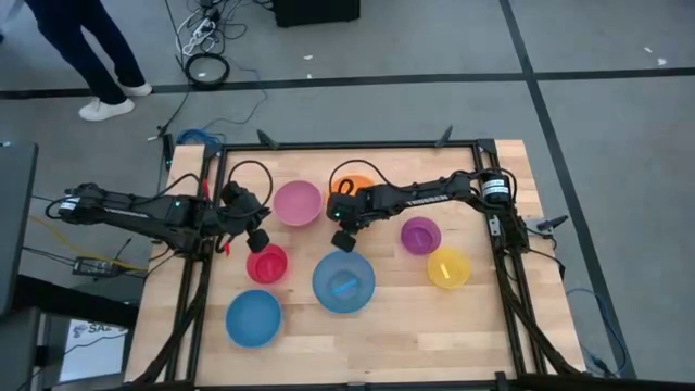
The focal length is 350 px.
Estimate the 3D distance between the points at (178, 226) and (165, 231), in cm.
20.3
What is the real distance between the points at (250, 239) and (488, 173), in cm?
56.5
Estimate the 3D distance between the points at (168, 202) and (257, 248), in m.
0.22
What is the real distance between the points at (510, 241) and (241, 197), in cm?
69.1
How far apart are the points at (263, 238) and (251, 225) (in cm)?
5.3
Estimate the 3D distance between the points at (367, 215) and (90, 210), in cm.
59.0
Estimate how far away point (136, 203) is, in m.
0.72
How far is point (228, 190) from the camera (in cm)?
86.1
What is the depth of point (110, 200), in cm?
71.5
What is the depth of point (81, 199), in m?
0.71
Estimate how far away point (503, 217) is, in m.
0.81
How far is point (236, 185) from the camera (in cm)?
86.8
